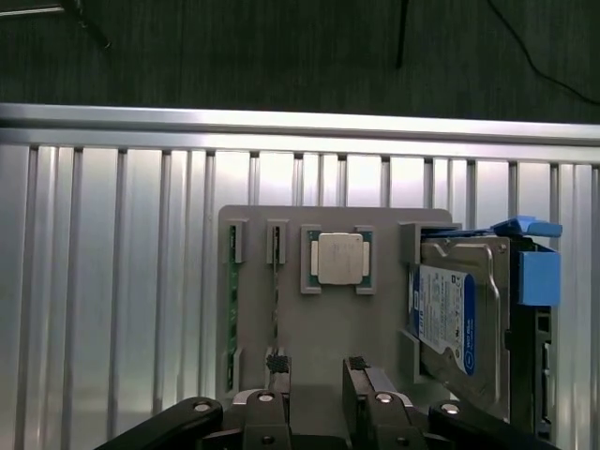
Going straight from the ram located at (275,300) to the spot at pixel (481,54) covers 1272 millimeters.
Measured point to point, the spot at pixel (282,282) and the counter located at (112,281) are 150 millimeters apart.
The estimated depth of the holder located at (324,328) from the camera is 322 millimeters.
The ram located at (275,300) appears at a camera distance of 318 millimeters.
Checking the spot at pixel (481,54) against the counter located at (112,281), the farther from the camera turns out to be the spot at pixel (481,54).
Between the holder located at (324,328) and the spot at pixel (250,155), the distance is 168 millimeters.
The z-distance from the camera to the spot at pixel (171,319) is 324 millimeters.
